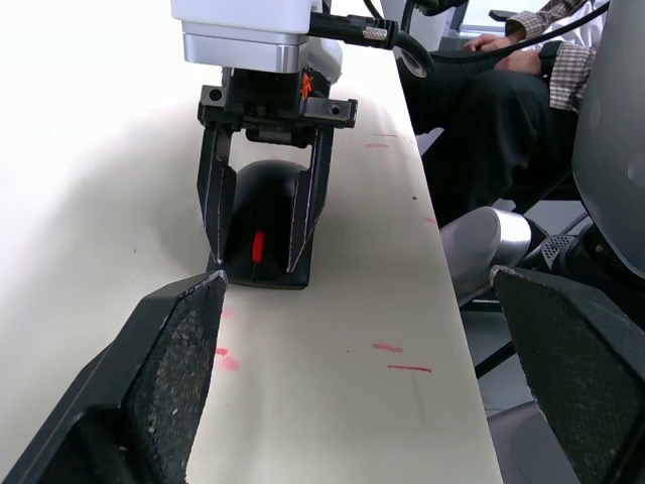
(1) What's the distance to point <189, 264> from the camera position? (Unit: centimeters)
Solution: 22.2 centimeters
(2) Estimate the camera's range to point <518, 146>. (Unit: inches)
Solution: 34.3 inches
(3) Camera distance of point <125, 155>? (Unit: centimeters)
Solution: 28.9 centimeters
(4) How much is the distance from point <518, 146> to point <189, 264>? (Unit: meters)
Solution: 0.854 meters
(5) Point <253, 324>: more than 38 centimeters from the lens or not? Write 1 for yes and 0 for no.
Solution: 0
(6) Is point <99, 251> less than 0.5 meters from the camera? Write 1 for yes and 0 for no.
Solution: 1
